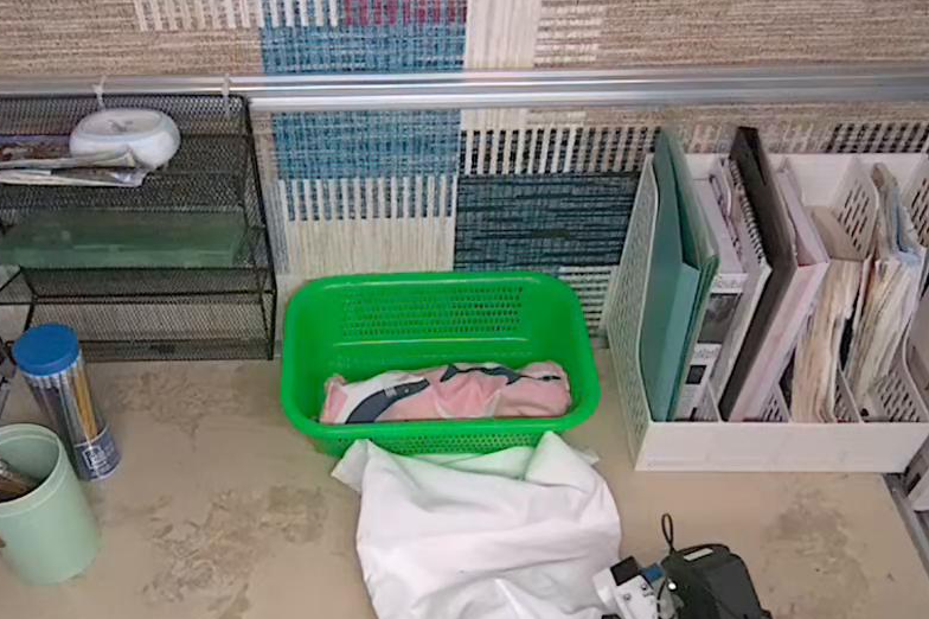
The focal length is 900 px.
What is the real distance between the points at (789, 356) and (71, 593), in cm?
85.7
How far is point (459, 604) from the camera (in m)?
0.958
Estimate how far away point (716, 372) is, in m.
1.045
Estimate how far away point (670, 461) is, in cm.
107.3
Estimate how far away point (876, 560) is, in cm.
101.3
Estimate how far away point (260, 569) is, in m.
1.018
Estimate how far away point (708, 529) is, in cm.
105.5
